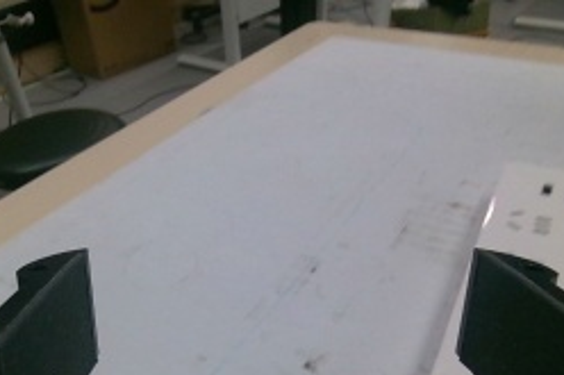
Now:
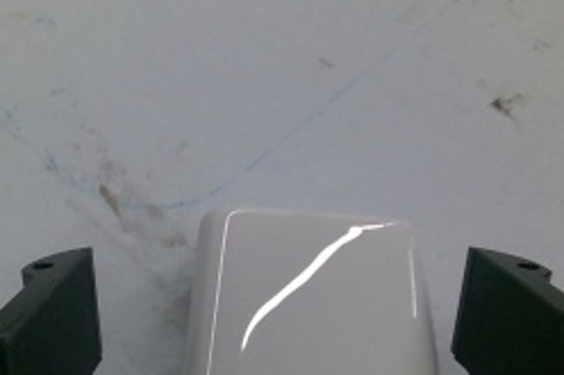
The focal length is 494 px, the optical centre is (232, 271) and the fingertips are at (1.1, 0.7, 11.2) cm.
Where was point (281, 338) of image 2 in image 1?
out of view
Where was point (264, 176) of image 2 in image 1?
out of view
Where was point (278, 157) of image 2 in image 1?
out of view
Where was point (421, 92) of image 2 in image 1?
[260, 366]
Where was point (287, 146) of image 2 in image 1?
out of view
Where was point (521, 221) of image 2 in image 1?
out of view
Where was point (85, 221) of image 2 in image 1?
out of view
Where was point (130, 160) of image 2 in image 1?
out of view
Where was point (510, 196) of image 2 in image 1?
out of view
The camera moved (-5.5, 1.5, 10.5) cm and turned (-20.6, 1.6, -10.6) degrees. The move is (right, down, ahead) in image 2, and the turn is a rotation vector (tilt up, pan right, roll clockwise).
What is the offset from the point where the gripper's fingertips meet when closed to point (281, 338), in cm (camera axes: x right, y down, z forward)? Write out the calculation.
Same point in image 1: out of view, so can't triangulate
Estimated depth ~ 8.4 cm
Right of the camera = (x - centre x) * depth / focal length = (281 - 232) * 8.4 / 494 = 0.8 cm
Down from the camera = (y - centre y) * depth / focal length = (338 - 271) * 8.4 / 494 = 1.1 cm
From the fingertips = (right, down, depth) - fingertips = (0.8, 1.1, 8.4) - (1.1, 0.7, 11.2) = (-0.3, 0.4, -2.8) cm
Would the fingertips close on that exact spot? maybe
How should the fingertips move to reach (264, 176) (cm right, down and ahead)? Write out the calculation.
Same point in image 1: out of view, so can't triangulate
Estimated depth ~ 13.9 cm
Right of the camera = (x - centre x) * depth / focal length = (264 - 232) * 13.9 / 494 = 0.9 cm
Down from the camera = (y - centre y) * depth / focal length = (176 - 271) * 13.9 / 494 = -2.7 cm
From the fingertips = (right, down, depth) - fingertips = (0.9, -2.7, 13.9) - (1.1, 0.7, 11.2) = (-0.2, -3.4, 2.7) cm
Would the fingertips close on that exact spot? no
